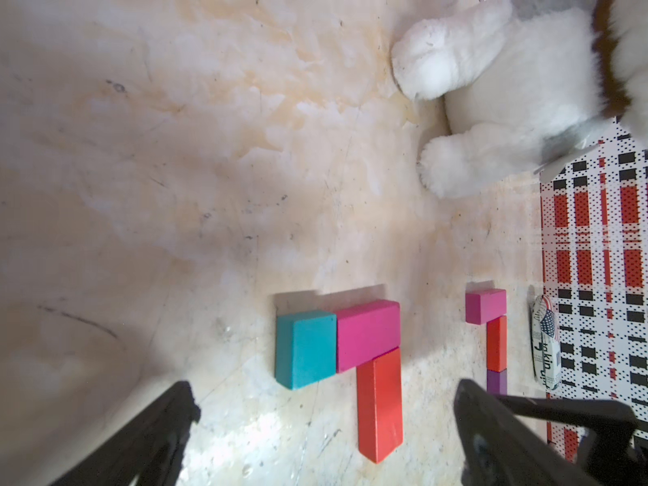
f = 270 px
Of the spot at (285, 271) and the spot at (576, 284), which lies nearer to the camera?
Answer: the spot at (285, 271)
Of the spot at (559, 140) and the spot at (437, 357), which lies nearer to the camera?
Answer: the spot at (559, 140)
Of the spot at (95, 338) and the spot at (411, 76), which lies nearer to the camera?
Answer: the spot at (95, 338)
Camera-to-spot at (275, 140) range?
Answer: 0.140 meters
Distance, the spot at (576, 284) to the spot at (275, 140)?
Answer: 0.728 meters
